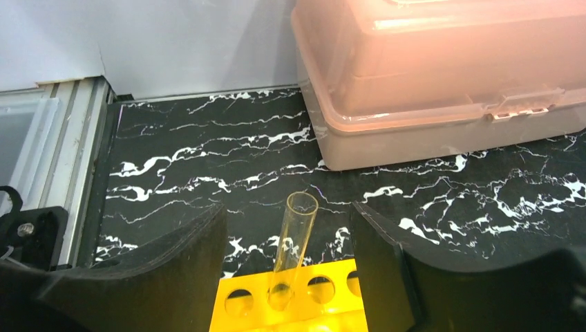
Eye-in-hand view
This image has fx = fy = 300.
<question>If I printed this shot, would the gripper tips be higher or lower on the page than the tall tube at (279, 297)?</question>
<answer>Higher</answer>
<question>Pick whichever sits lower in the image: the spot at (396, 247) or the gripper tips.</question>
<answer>The spot at (396, 247)</answer>
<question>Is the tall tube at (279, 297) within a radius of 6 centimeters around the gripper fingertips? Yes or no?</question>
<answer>No</answer>
